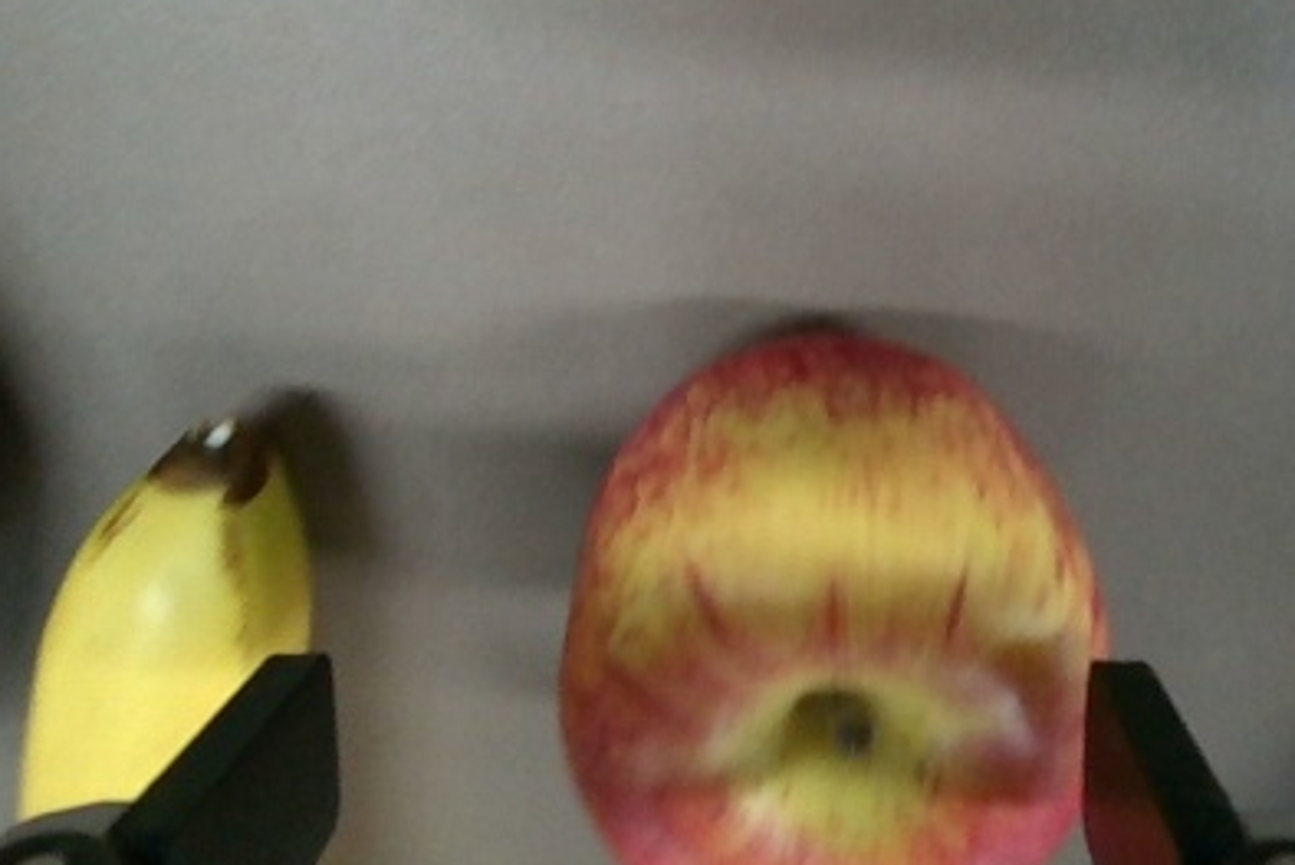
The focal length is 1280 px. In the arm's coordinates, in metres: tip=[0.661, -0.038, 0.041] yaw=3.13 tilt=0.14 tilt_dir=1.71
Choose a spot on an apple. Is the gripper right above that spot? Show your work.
Apple: at (836, 689)
Spot straight below the gripper: (709, 729)
Gap right in the picture ≈ 0.016 m
Gap up in the picture ≈ 0.014 m
Picture right, in the arm's axes = (cos(yaw), sin(yaw)) = (cos(3.13), sin(3.13)) = (-1.000, 0.012)
Picture up, in the arm's axes = (-sin(yaw), cos(yaw)) = (-0.012, -1.000)
Move = gap right × picture right + gap up × picture up = 0.016 × (-1.000, 0.012) + 0.014 × (-0.012, -1.000) = (-0.016, -0.014) m
Target = tip + move = (0.661, -0.038) + (-0.016, -0.014) = (0.645, -0.052) m
Length of the move = √((-0.016)² + (-0.014)²) = 0.021 m
Lined up (within 0.02 m)? 0.021 ≥ 0.02, so no
